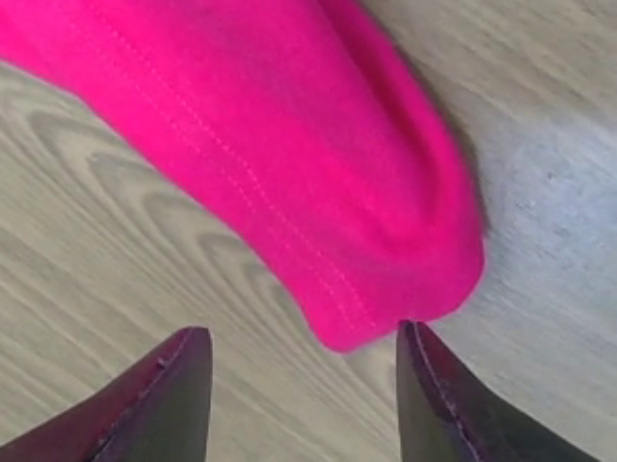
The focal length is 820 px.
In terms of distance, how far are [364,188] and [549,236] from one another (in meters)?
0.049

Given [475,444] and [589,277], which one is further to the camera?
[589,277]

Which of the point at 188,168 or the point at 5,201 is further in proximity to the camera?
the point at 5,201

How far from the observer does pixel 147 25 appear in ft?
0.664

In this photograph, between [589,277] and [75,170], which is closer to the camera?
[589,277]

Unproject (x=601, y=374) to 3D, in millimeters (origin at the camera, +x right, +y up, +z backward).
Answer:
(80, -39, -220)

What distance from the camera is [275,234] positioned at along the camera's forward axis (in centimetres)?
22.0

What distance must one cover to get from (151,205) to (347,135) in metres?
0.074

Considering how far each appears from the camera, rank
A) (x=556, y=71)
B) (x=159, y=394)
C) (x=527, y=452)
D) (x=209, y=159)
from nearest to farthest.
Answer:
(x=527, y=452)
(x=159, y=394)
(x=556, y=71)
(x=209, y=159)

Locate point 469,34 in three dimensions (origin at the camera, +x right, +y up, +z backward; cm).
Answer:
(3.8, 4.6, -19.1)

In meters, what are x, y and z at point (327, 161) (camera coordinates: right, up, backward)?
(0.005, 0.017, -0.202)

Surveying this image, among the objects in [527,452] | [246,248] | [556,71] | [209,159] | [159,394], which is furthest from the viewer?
[246,248]

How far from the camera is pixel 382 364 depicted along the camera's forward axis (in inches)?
9.48

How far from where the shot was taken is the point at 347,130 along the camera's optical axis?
0.194 meters

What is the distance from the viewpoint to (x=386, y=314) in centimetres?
21.7

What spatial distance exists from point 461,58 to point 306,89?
0.124 ft

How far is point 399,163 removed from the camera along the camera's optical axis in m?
0.195

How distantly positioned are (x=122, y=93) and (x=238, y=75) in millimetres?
35

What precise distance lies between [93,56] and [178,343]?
107 mm

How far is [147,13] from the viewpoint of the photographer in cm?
20.1

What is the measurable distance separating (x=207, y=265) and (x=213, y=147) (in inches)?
1.78

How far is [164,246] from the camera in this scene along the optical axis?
246mm

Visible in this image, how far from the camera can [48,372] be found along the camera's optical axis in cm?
28.7
